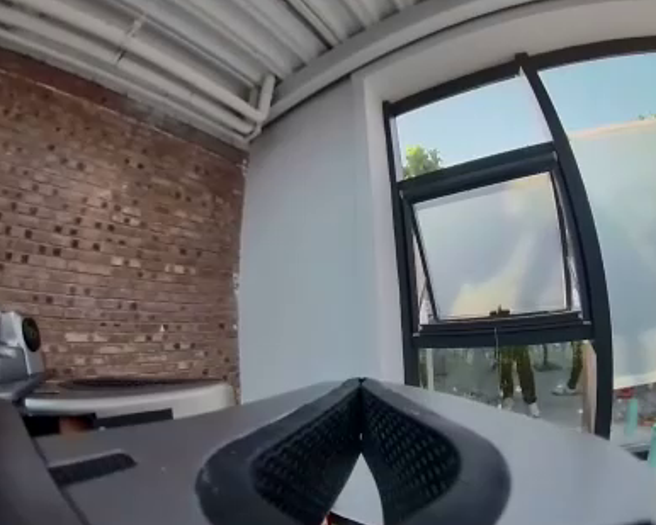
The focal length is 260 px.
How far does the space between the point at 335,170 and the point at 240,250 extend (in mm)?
942

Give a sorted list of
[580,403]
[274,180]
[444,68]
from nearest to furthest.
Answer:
[580,403]
[444,68]
[274,180]

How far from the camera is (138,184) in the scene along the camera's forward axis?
4.455 ft

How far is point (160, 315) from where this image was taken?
54.79 inches

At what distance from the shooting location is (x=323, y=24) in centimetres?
123.1

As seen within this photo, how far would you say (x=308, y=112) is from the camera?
163.2 centimetres

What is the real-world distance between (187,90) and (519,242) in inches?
84.21

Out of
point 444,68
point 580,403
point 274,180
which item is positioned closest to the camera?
point 580,403

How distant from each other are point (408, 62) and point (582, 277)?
144.4 cm

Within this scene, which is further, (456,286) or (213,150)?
(213,150)

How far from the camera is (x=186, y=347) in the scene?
1.48m

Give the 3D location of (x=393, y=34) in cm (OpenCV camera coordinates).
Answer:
(32.6, -127.6, 110.9)

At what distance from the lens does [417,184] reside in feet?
4.31

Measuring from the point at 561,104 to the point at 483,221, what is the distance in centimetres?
80.4

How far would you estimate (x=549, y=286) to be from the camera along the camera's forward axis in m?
1.10

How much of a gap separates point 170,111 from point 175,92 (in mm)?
222

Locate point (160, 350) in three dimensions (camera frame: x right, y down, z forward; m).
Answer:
(-0.977, 0.509, 1.355)

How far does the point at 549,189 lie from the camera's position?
39.28 inches

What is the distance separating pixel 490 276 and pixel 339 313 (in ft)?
2.93

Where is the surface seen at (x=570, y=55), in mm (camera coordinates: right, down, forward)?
(1329, -1189, 809)

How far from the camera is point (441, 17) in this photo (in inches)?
37.42

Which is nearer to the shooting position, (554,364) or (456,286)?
(554,364)

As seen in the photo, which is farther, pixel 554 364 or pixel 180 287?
pixel 180 287
